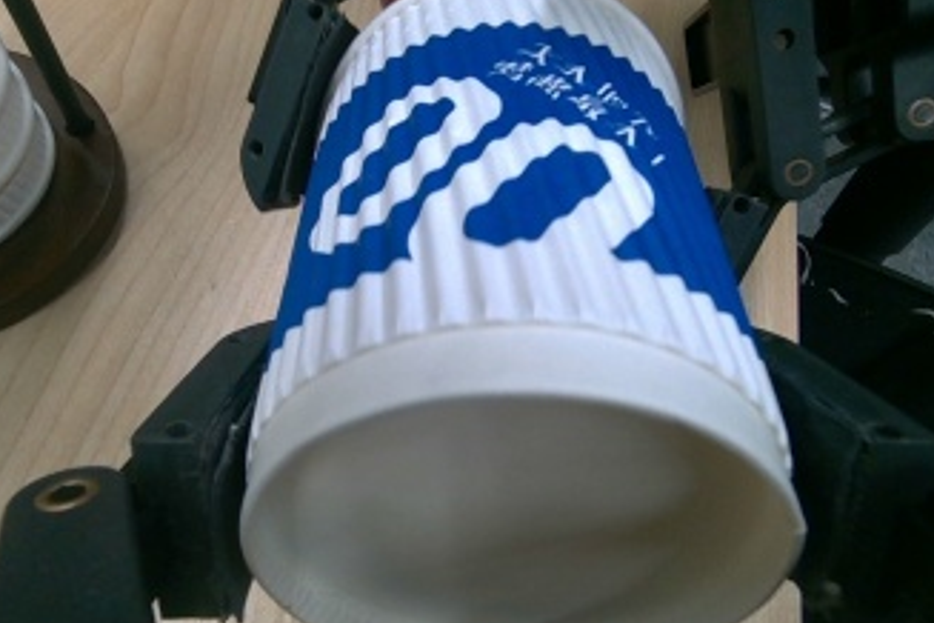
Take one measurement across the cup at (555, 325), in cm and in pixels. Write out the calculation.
Actual span ≈ 5.1 cm
Endpoints: (275, 325), (749, 325)
Span in pixels = 749 − 275 = 474 px
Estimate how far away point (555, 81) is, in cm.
7.6
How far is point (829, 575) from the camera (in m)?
0.07
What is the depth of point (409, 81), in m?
0.08
